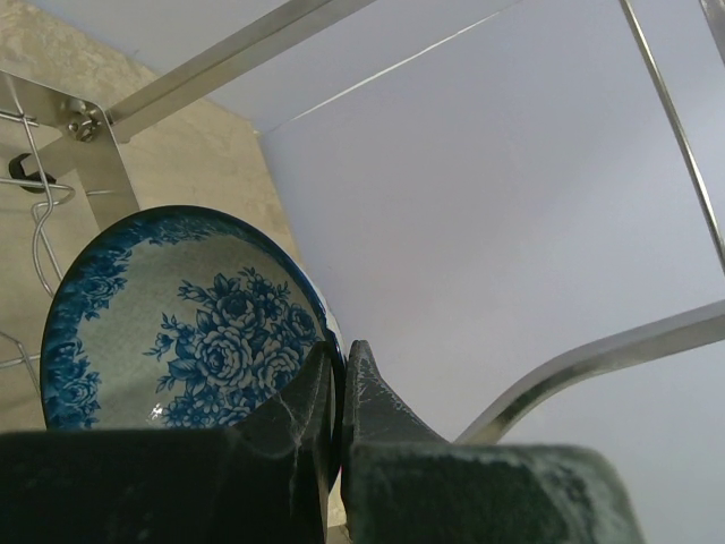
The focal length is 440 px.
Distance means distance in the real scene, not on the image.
What's the distance between pixel (654, 493) and pixel (30, 237)? Answer: 70.5 centimetres.
Which one's nearer, pixel (30, 237) or pixel (517, 177)? Answer: Pixel (30, 237).
In the actual world, pixel (280, 367) is how far from pixel (461, 22)? Answer: 58.5 centimetres.
What distance separates pixel (432, 307) from the camera? Answer: 62.0 centimetres.
Next, the distance between pixel (517, 177) and pixel (432, 307). Answer: 21.0 centimetres.
Depth reading at pixel (280, 367)? Answer: 15.0 centimetres.
How far into the scene is pixel (654, 493), counting from the camera? Answer: 55.6 centimetres.
distance camera pixel (369, 150) Answer: 63.7 centimetres.
